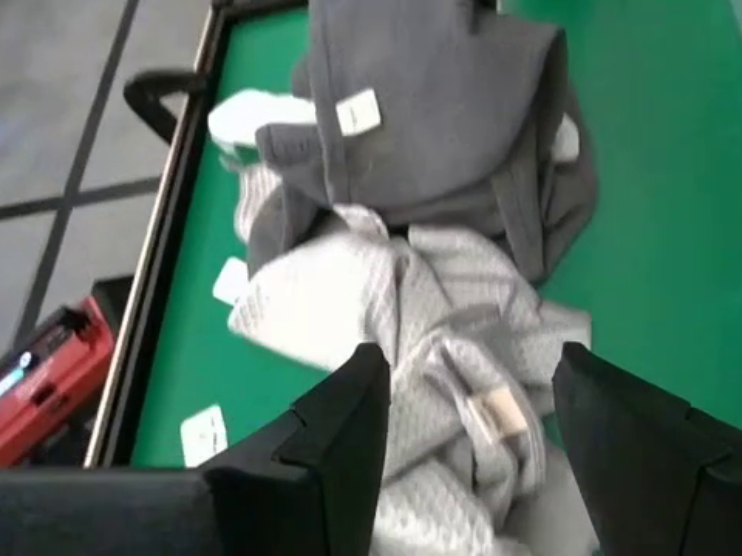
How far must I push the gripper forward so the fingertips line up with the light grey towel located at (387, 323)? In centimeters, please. approx. 19.7 centimeters
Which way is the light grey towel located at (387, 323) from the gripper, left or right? left
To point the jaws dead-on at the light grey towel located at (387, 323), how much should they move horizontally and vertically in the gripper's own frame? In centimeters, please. left 3.4 centimeters / down 7.9 centimeters
